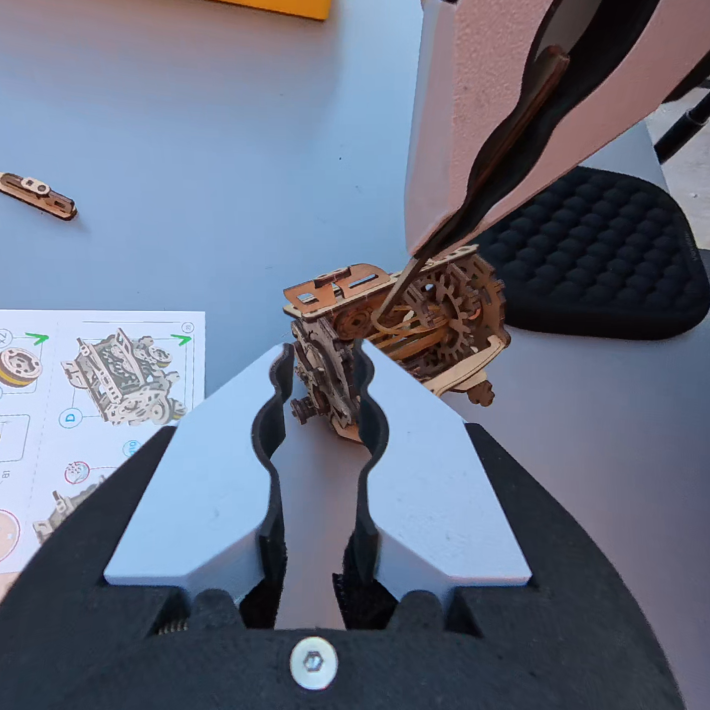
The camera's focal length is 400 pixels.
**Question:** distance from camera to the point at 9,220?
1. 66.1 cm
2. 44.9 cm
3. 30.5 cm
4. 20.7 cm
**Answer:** 4

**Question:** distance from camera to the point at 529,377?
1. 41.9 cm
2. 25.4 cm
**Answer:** 2

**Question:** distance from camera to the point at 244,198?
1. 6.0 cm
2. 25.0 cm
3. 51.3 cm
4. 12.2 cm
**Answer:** 2

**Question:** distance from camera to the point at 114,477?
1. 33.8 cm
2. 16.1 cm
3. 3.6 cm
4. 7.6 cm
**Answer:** 4

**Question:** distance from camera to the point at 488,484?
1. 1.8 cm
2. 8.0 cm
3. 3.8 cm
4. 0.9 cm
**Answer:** 2

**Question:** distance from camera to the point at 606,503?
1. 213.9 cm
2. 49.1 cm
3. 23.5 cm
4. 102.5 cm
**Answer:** 3

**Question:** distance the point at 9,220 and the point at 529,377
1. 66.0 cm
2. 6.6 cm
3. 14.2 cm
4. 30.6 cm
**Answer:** 4

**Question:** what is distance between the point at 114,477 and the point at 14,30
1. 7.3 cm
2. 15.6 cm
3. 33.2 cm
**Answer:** 3

